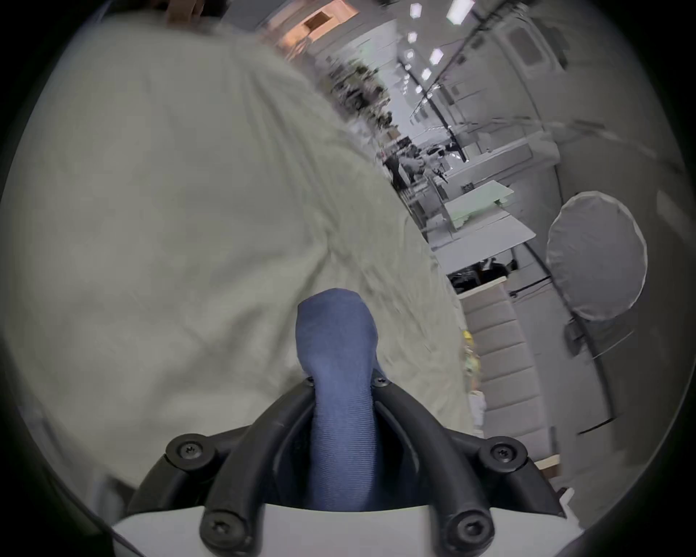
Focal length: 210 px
whats closer to the camera the surface at (190, 378) or the surface at (292, 177)
A: the surface at (190, 378) B: the surface at (292, 177)

A: the surface at (190, 378)

camera to the surface at (255, 212) distance pls
A: 208 mm B: 971 mm C: 450 mm D: 97 mm

A: 208 mm

State how much farther from the camera the surface at (341, 221) is than the surface at (384, 368).
A: 138 mm B: 579 mm C: 283 mm D: 68 mm

D: 68 mm

Could you check which is nearer to the camera, the surface at (337, 98) or the surface at (469, 295)?
A: the surface at (469, 295) B: the surface at (337, 98)

A: the surface at (469, 295)

